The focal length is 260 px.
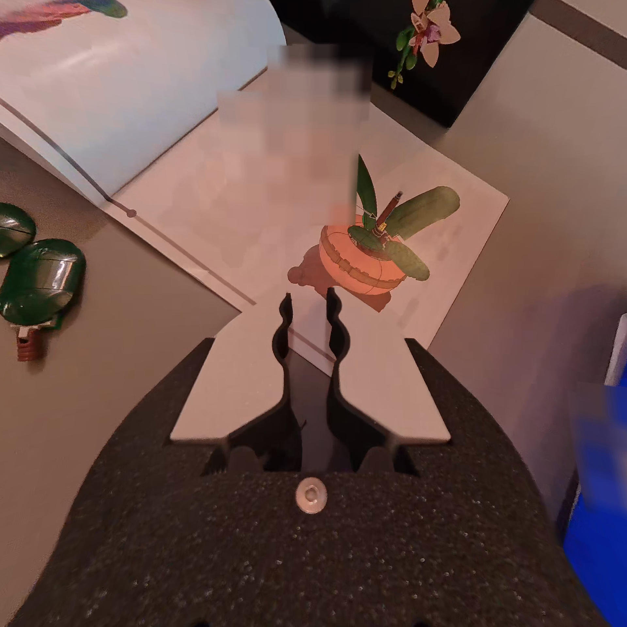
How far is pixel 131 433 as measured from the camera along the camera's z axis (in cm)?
6.3

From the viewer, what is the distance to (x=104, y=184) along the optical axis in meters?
0.145

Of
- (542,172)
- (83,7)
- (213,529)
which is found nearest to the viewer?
(213,529)

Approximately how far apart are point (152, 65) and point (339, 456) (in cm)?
23.2

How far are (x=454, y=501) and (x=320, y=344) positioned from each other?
0.099 meters

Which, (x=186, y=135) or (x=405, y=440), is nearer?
(x=405, y=440)

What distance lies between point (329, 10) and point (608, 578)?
1.102 ft

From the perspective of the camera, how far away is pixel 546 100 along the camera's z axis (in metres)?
0.219

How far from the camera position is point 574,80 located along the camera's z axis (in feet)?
0.756

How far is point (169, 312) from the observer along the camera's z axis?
138mm

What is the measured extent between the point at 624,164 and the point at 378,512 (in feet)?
1.074

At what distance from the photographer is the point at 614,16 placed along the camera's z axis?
0.265 metres

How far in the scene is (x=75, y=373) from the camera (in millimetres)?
125

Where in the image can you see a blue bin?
(607,492)

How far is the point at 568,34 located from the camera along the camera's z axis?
0.247 meters

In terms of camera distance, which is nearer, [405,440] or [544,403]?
[405,440]

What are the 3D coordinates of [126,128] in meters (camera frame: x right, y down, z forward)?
(-0.103, -0.102, 0.145)

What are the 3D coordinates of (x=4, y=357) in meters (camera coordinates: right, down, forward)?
(-0.145, 0.021, 0.123)
